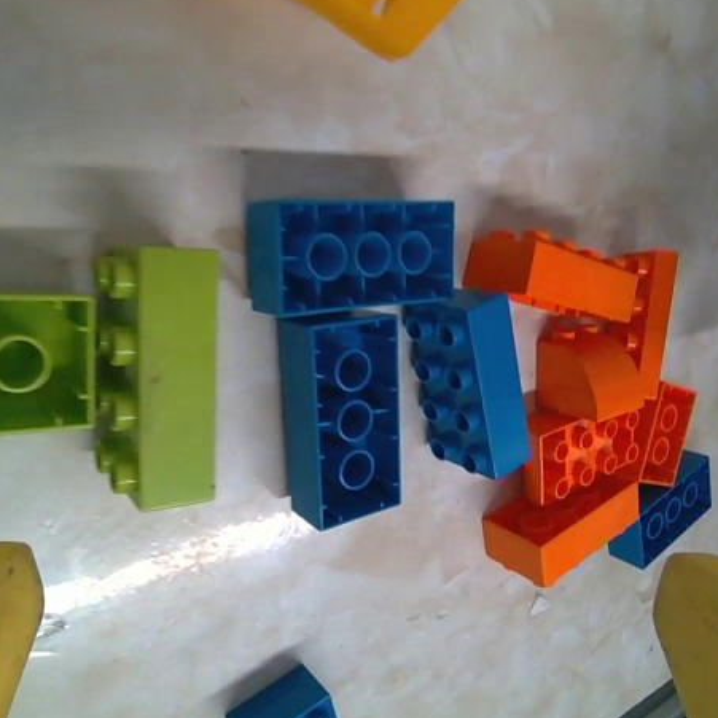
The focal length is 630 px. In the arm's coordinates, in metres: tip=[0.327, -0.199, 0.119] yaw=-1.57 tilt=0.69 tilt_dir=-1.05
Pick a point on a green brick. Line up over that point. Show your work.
Green brick: at (156, 374)
Where the gripper would land: (175, 458)
Error right in the image ≈ -0.004 m
Error up in the image ≈ 0.021 m
Image right, in the arm's axes = (cos(yaw), sin(yaw)) = (cos(-1.57), sin(-1.57)) = (0.001, -1.000)
Image up, in the arm's axes = (-sin(yaw), cos(yaw)) = (1.000, 0.001)
Move = error right × image right + error up × image up = -0.004 × (0.001, -1.000) + 0.021 × (1.000, 0.001) = (0.021, 0.004) m
Goal = tip + move = (0.327, -0.199) + (0.021, 0.004) = (0.348, -0.195) m
Distance to move = √(0.021² + 0.004²) = 0.021 m
Lined up already (within 0.02 m)? 0.021 ≥ 0.02, so no
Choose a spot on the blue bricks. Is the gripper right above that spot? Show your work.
Blue bricks: at (347, 417)
Where the gripper would land: (175, 458)
Error right in the image ≈ 0.062 m
Error up in the image ≈ -0.001 m
Image right, in the arm's axes = (cos(yaw), sin(yaw)) = (cos(-1.57), sin(-1.57)) = (0.001, -1.000)
Image up, in the arm's axes = (-sin(yaw), cos(yaw)) = (1.000, 0.001)
Move = error right × image right + error up × image up = 0.062 × (0.001, -1.000) + (-0.001) × (1.000, 0.001) = (-0.001, -0.062) m
Goal = tip + move = (0.327, -0.199) + (-0.001, -0.062) = (0.326, -0.261) m
Distance to move = √((-0.001)² + (-0.062)²) = 0.062 m
Lined up (within 0.02 m)? 0.062 ≥ 0.02, so no
